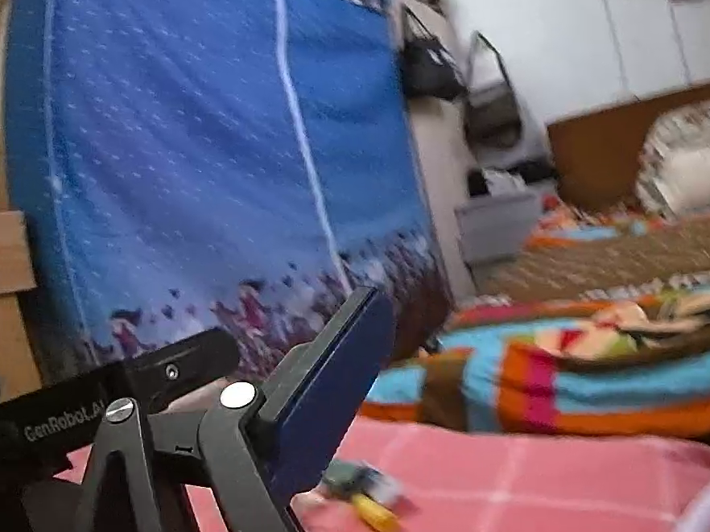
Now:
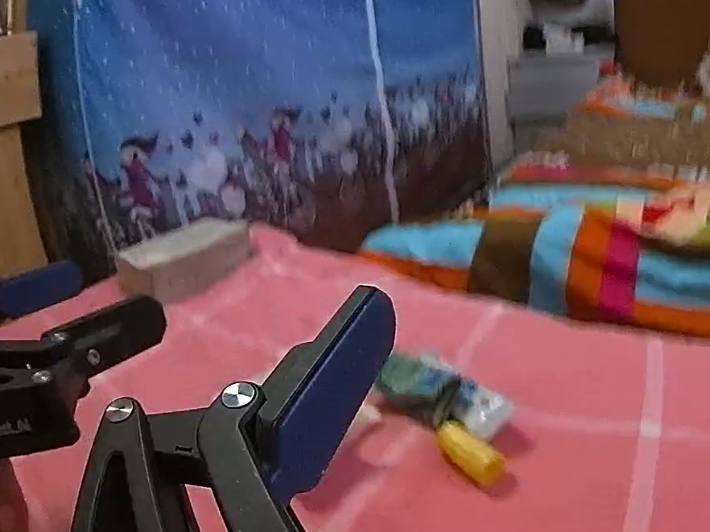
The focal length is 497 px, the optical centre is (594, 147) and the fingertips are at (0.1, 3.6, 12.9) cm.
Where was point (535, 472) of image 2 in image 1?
[417, 525]
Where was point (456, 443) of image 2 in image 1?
[365, 507]
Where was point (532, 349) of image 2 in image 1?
[431, 450]
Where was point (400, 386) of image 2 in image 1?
[333, 478]
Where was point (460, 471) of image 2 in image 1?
[367, 524]
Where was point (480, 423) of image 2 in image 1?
[382, 496]
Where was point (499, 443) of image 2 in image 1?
[395, 509]
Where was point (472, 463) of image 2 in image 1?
[374, 519]
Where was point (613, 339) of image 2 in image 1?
[496, 439]
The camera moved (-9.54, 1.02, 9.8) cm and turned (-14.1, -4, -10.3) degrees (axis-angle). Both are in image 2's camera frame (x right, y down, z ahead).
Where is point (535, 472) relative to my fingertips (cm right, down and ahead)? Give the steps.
In image 1: (417, 525)
Lens distortion: too large to triangulate
Estimated depth ~ 16.8 cm
Right of the camera ~ -2.4 cm
Down from the camera ~ 13.2 cm
From the fingertips = (right, down, depth) - fingertips = (-2.4, 13.2, 16.8) - (0.1, 3.6, 12.9) = (-2.5, 9.6, 3.9) cm
If I closed now, would that point be between the fingertips? no
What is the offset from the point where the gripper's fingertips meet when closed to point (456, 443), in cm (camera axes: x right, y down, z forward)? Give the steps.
In image 1: (365, 507)
Lens distortion: too large to triangulate
Estimated depth ~ 16.8 cm
Right of the camera ~ -5.5 cm
Down from the camera ~ 11.9 cm
From the fingertips = (right, down, depth) - fingertips = (-5.5, 11.9, 16.8) - (0.1, 3.6, 12.9) = (-5.6, 8.3, 3.9) cm
If I closed now, would that point be between the fingertips? no
